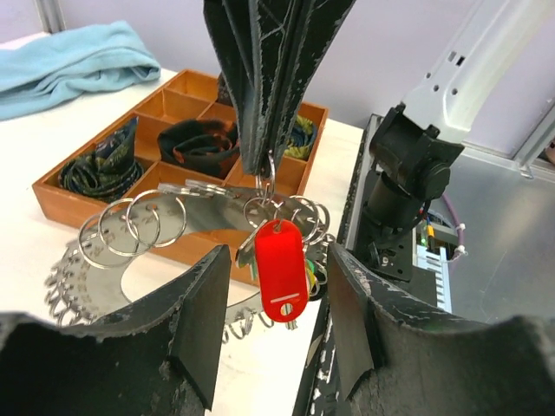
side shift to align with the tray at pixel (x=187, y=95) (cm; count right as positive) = -14.0
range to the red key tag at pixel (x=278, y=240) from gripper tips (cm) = 0.7
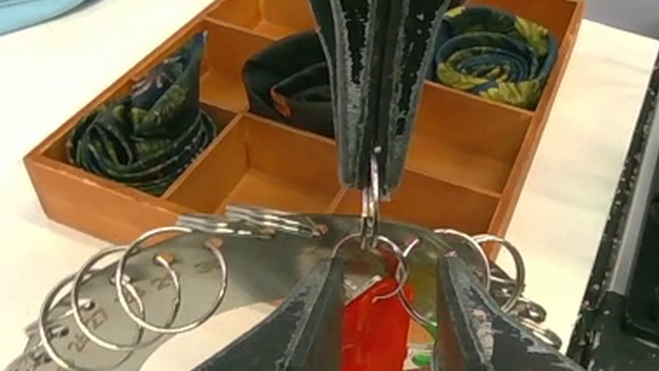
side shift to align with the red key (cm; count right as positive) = -0.3
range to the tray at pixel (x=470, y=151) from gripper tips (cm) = 31.8
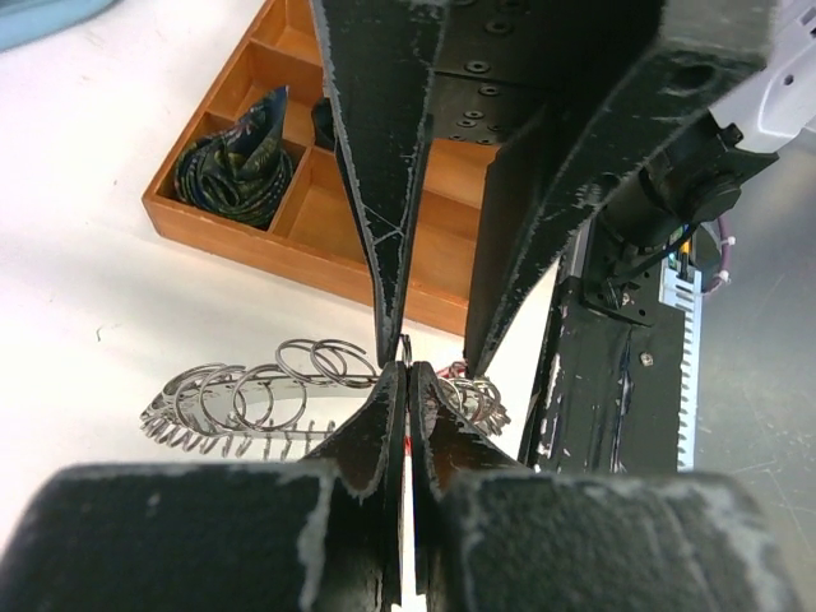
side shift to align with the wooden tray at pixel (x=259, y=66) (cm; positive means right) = -12.8
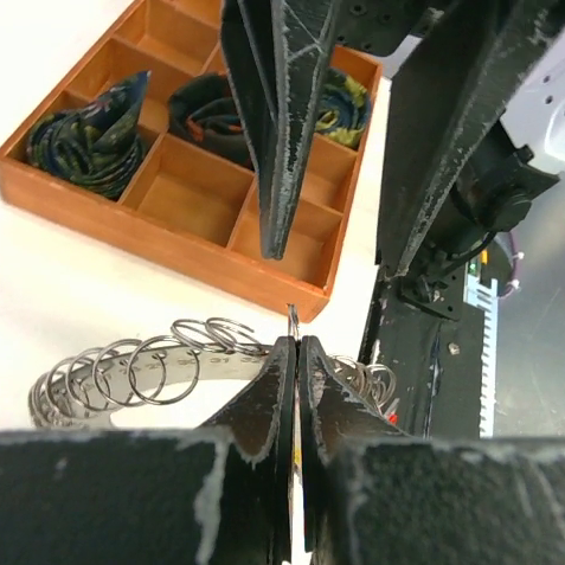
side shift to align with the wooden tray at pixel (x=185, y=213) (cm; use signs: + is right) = -9.9
